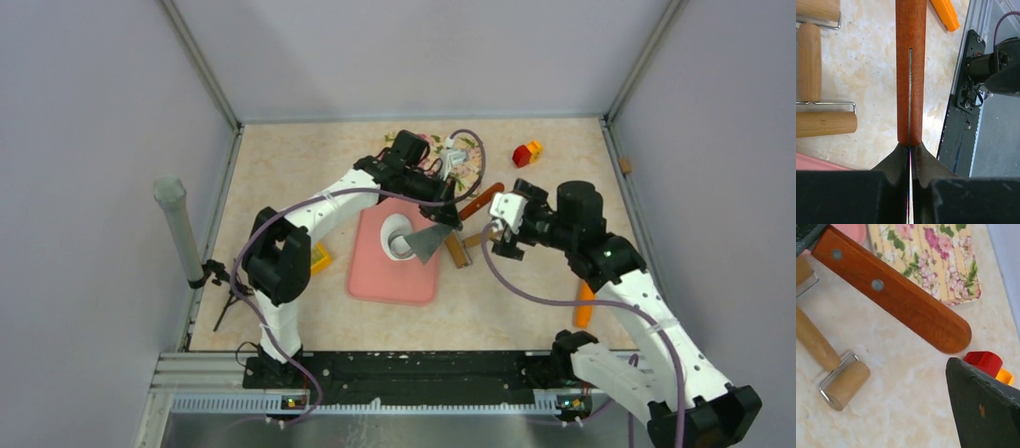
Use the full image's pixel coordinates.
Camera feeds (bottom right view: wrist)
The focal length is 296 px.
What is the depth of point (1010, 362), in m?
0.571
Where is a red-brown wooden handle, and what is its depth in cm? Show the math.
Position in the image: (889, 295)
Endpoints: (820, 239), (967, 346)
Apparent span = √((967 − 820)² + (346 − 239)²) = 182 px
Physical span ≈ 11.3 cm
Distance from the camera = focal length × physical span / apparent span = 296 × 11.3 / 182 = 18.4 cm
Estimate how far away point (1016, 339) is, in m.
0.590
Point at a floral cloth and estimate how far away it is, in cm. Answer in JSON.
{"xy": [923, 227], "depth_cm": 48.2}
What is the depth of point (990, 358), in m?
0.451
